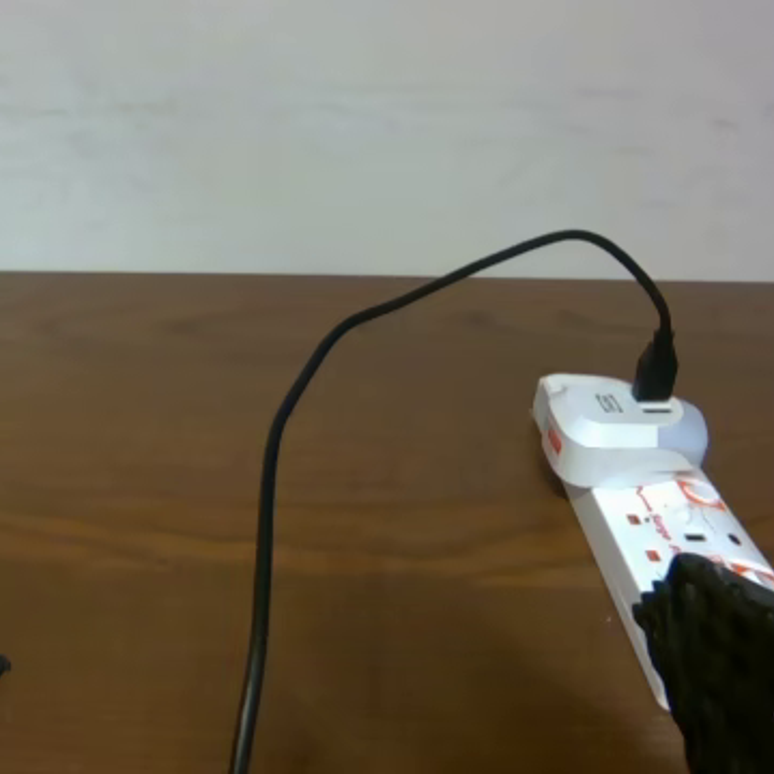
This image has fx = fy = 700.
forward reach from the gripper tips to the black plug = 23.0cm
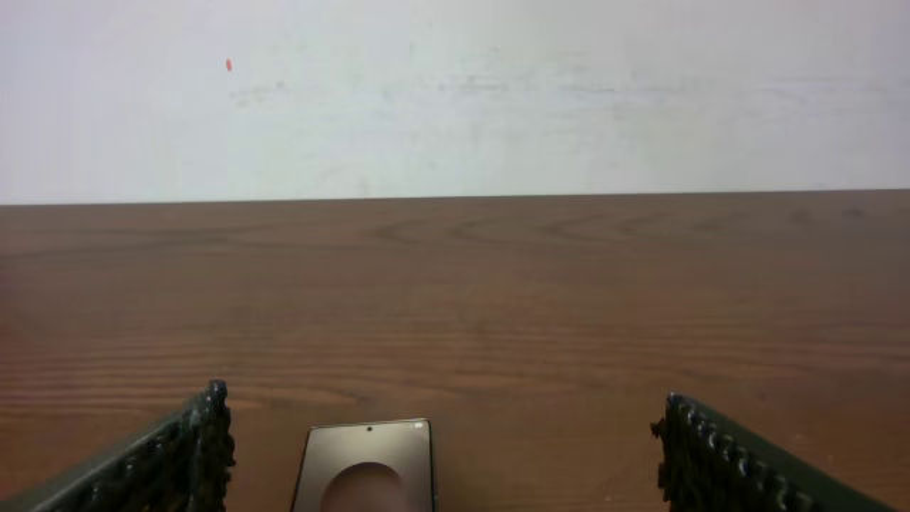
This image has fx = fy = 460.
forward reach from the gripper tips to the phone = 12.1cm
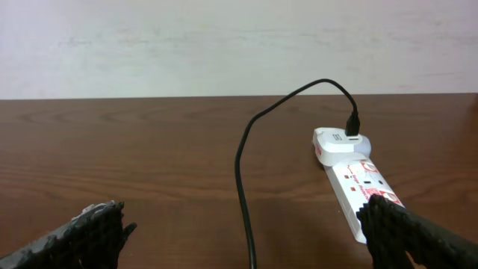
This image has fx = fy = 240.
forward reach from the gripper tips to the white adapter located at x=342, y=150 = 21.9cm
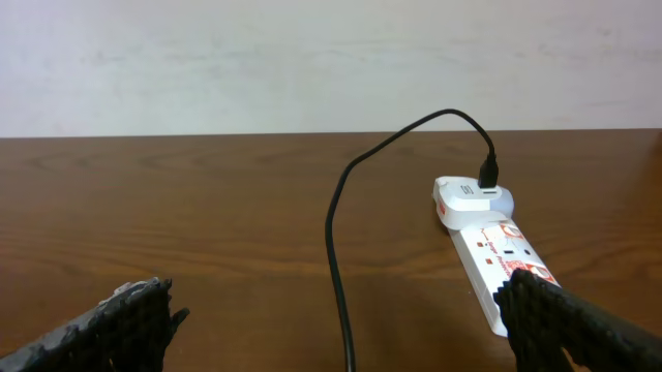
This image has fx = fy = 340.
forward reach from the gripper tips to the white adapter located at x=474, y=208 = 21.8cm
